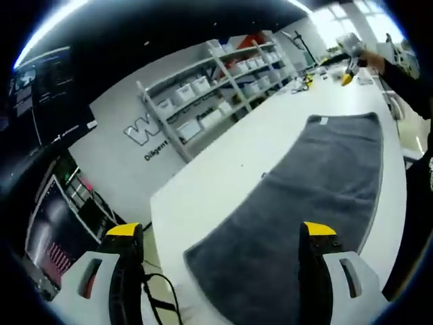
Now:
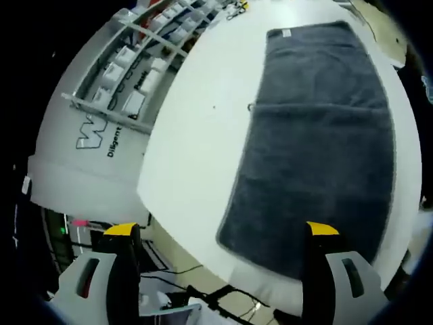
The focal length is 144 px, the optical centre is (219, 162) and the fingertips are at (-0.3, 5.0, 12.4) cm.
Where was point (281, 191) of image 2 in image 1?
[250, 241]
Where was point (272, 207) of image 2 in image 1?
[236, 250]
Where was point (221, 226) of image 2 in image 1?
[193, 246]
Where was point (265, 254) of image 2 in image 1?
[211, 282]
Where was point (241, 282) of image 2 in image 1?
[181, 295]
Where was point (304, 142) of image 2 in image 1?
[287, 212]
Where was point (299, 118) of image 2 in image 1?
[293, 193]
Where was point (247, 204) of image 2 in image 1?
[220, 240]
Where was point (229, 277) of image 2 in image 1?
[175, 285]
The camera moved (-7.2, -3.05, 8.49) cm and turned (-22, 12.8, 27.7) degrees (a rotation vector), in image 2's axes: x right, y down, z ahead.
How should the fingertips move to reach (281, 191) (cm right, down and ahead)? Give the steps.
Match in image 1: (250, 241)
Lens distortion: significant, but it mostly cancels in the depth
Corrected for the turn = (250, 241) rotated by (22, -12.8, -27.7) degrees = (233, 167)
Disparity in x = 233 - 281 = -48 px
Pixels from centre = 233 - 219 = 14 px
Depth = (focal length × move right - pixels from centre × move ahead) / disparity = (144 × (-7.2) - 14 × 8.49) / (-48) = (-1036.8 - 118.86) / (-48) = -1155.66 / (-48) = 24.1 cm
Right of the camera ≈ 11.5 cm
Down from the camera ≈ 5.5 cm
Offset = (right, down, depth) - fingertips = (11.5, 5.5, 24.1) - (-0.3, 5.0, 12.4) = (11.8, 0.5, 11.7) cm
Would the fingertips close on that exact spot? no
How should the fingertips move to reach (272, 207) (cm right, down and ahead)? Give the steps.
Match in image 1: (236, 250)
Lens distortion: too large to triangulate
Estimated depth ≈ 25.5 cm
Right of the camera ≈ 10.3 cm
Down from the camera ≈ 8.8 cm
Offset = (right, down, depth) - fingertips = (10.3, 8.8, 25.5) - (-0.3, 5.0, 12.4) = (10.6, 3.8, 13.1) cm
Would the fingertips close on that exact spot? no
